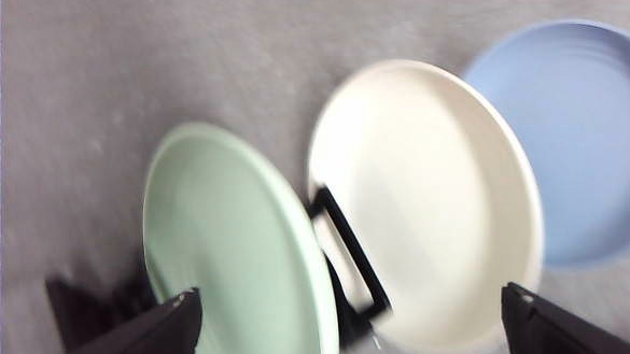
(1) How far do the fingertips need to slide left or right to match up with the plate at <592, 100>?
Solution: right by 18.8 cm
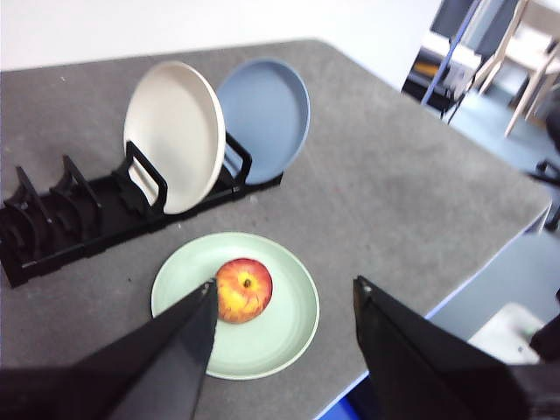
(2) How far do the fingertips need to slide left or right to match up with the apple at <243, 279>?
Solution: left by 5.0 cm
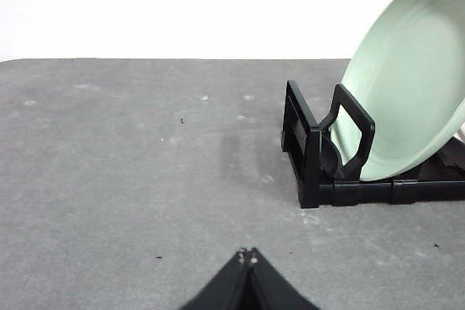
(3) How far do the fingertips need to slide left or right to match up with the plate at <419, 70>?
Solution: right by 15.2 cm
